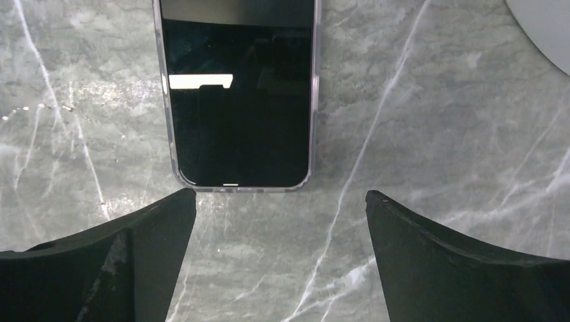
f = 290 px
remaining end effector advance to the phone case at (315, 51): 5 cm
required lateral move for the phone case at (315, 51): Right
